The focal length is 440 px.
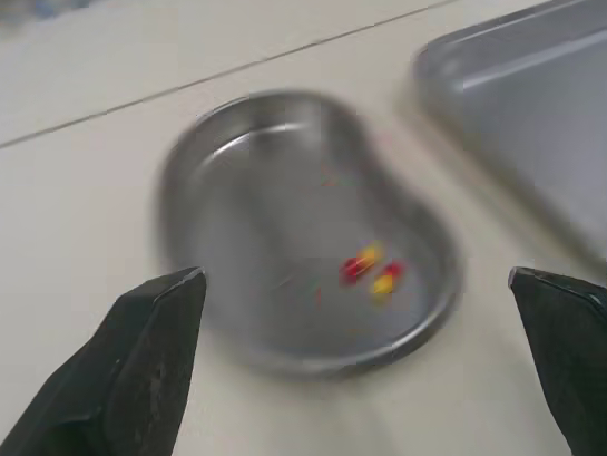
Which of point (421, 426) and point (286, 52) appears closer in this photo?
point (421, 426)

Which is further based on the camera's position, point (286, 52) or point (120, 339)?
point (286, 52)

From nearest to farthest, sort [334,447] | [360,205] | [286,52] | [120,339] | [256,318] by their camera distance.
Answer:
[120,339] < [334,447] < [256,318] < [360,205] < [286,52]

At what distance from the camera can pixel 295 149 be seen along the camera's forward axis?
243mm

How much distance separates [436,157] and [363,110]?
2.27 inches

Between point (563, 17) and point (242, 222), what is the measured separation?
0.852ft

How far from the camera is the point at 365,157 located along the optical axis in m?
0.221

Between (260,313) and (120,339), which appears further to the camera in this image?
(260,313)

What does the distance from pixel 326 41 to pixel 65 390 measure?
1.030ft

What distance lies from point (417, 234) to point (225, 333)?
0.293 feet

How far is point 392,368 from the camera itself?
16.0 centimetres

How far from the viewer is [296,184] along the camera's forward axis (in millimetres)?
228

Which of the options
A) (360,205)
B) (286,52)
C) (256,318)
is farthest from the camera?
(286,52)

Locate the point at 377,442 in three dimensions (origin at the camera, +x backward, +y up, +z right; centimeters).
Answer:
(-14.6, -7.3, 2.5)

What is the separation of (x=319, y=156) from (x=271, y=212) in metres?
0.043

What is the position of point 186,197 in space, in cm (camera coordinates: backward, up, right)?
(-22.1, 1.5, -5.7)

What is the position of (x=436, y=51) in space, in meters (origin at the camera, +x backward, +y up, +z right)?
(-0.258, 0.104, 0.079)

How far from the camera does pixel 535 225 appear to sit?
7.50 inches

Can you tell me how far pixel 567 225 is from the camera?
0.573 feet

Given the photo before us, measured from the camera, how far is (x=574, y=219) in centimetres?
17.4

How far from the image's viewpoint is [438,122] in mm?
247

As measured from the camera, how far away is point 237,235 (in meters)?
0.212

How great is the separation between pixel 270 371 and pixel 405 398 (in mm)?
51
